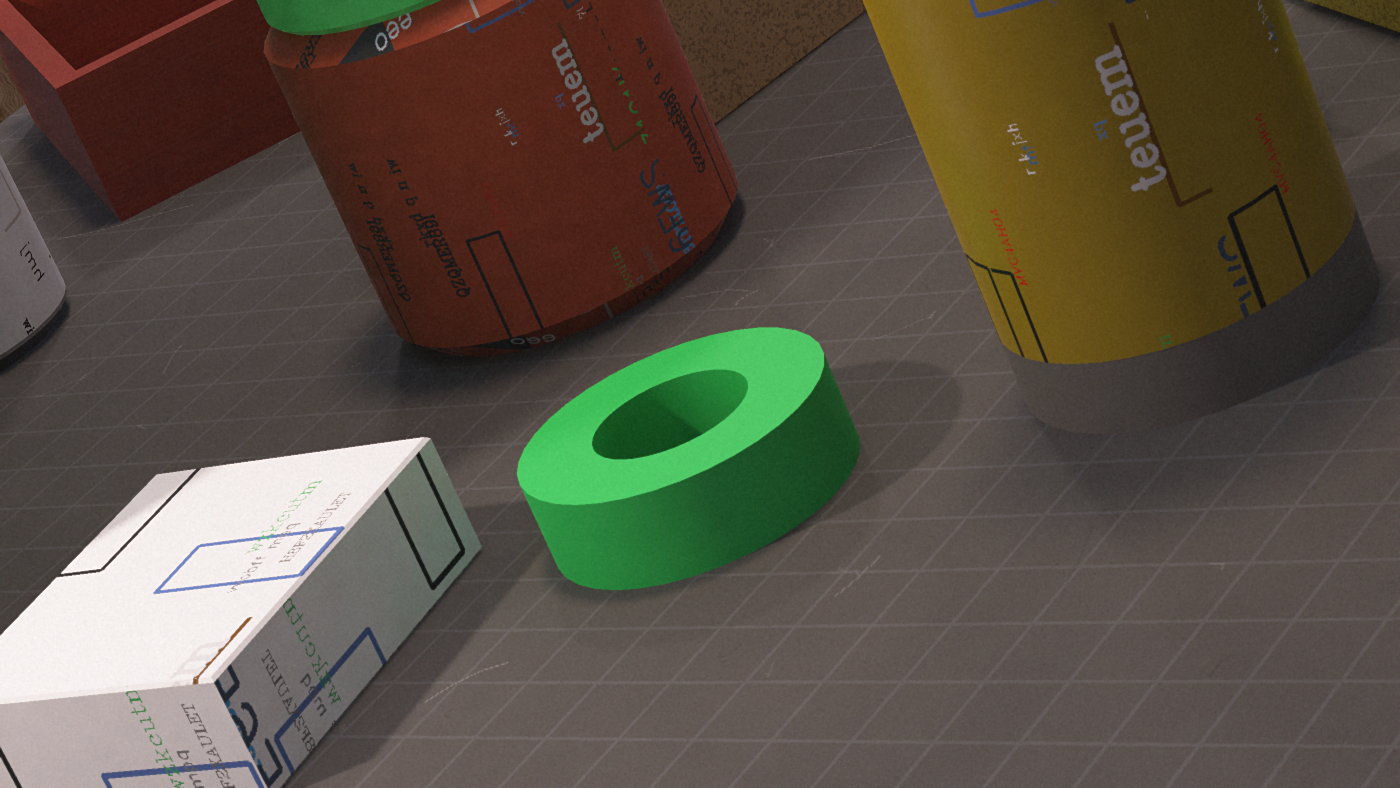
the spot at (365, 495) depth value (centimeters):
78.1
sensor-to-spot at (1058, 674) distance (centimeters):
67.4
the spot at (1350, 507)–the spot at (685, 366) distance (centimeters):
16.0
